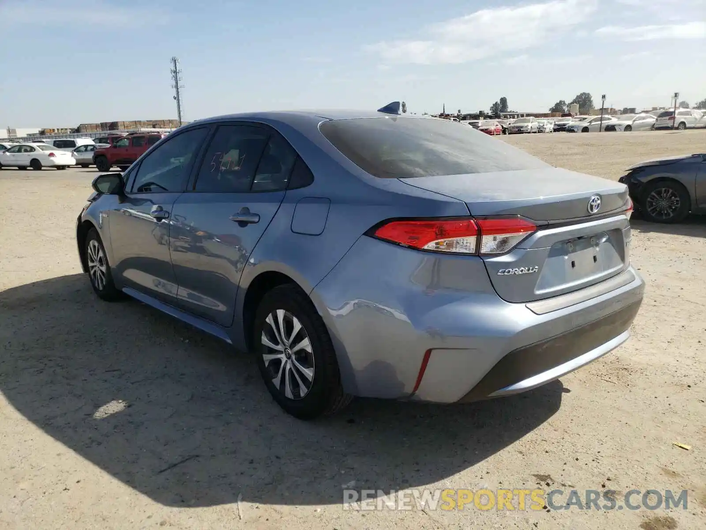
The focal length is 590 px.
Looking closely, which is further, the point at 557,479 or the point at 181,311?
the point at 181,311

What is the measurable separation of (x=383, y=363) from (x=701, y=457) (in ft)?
5.54

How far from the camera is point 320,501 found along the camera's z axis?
266 centimetres

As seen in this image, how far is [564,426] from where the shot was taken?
3262 millimetres

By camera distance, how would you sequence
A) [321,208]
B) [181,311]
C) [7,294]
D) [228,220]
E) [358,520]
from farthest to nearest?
1. [7,294]
2. [181,311]
3. [228,220]
4. [321,208]
5. [358,520]

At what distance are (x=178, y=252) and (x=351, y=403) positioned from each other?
62.3 inches

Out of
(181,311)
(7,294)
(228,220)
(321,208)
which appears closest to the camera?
(321,208)

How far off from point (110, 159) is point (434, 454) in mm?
27734

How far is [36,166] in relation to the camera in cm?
3059

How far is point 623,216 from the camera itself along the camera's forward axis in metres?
3.24

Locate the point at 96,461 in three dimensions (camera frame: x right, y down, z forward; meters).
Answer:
(-1.30, 1.00, 2.97)

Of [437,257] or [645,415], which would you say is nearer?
[437,257]

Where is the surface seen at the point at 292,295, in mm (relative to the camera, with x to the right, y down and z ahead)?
(-321, 161, 3125)

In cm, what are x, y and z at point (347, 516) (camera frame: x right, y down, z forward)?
(-2, 110, 256)

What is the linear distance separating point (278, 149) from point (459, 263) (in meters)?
1.46

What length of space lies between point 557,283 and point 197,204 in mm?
2330

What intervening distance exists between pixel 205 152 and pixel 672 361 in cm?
355

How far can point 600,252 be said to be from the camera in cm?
308

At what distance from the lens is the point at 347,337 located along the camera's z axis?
2852mm

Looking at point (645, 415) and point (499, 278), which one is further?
point (645, 415)

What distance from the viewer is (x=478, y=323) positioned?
2576 millimetres

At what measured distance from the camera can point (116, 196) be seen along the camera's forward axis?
16.8 feet

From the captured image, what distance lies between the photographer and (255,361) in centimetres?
420
